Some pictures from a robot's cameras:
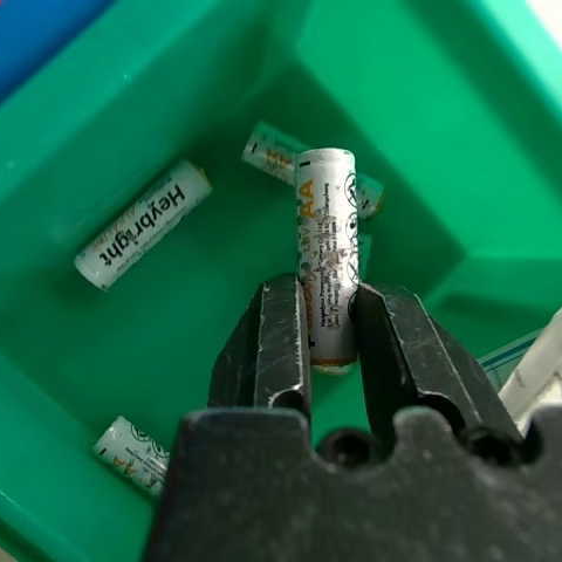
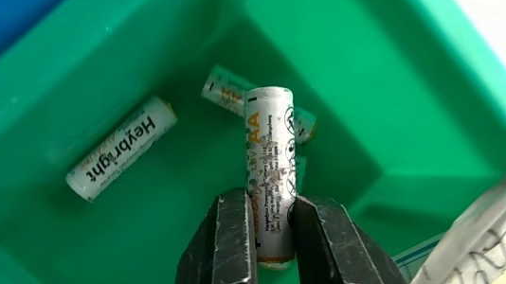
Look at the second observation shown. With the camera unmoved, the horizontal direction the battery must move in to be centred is right.
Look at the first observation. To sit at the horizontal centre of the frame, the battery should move right.
